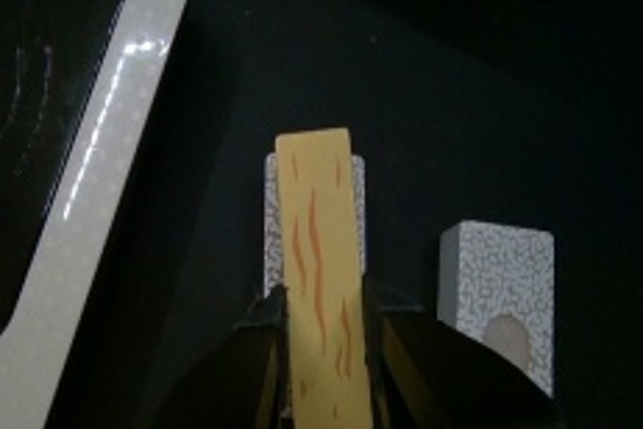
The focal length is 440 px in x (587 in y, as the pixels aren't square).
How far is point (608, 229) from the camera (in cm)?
17.2
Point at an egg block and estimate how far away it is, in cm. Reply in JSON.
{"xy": [324, 274], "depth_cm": 13.5}
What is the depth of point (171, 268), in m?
0.167
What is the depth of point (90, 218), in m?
0.142
